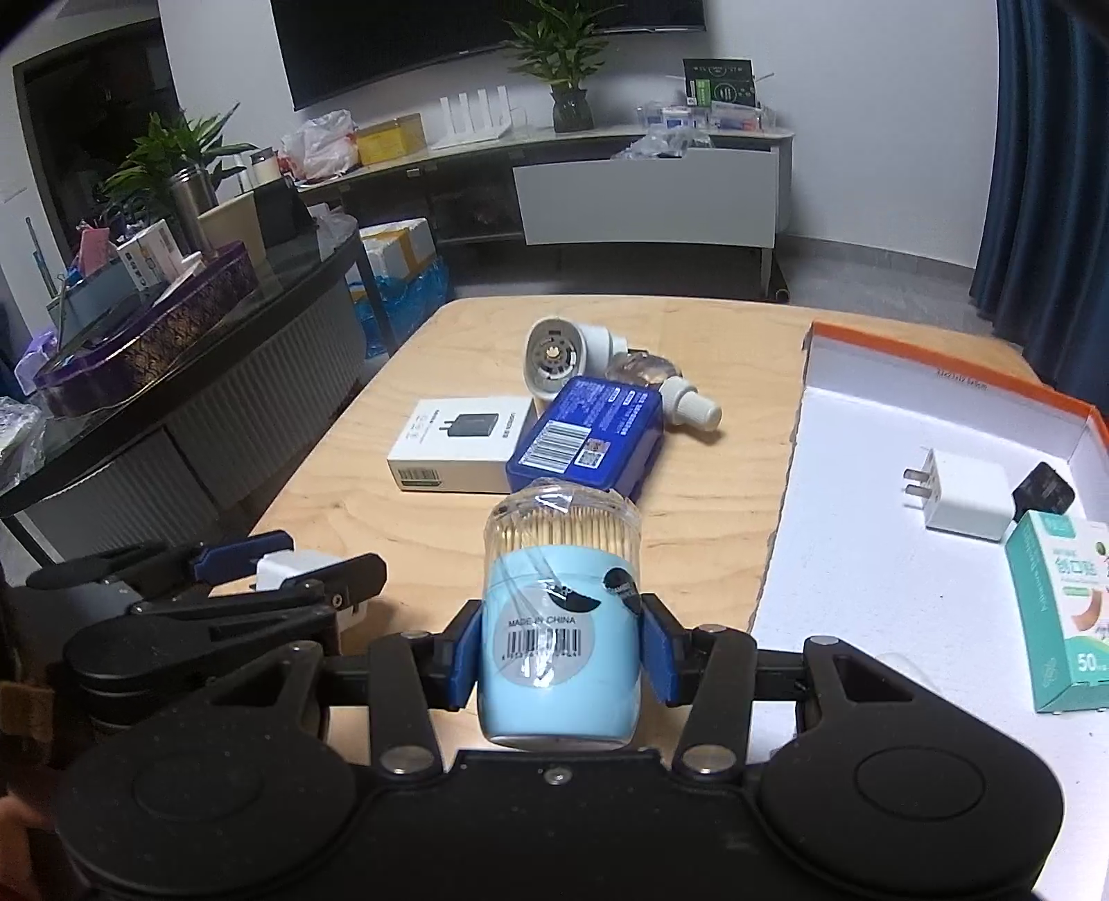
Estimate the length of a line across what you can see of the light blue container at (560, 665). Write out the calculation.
Physical size ≈ 3.5 cm
Edges: (482, 614), (633, 614)
Apparent size = 633 - 482 = 151 px
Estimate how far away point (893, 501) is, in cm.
23.2
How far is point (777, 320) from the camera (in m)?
0.38
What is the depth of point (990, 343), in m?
0.34
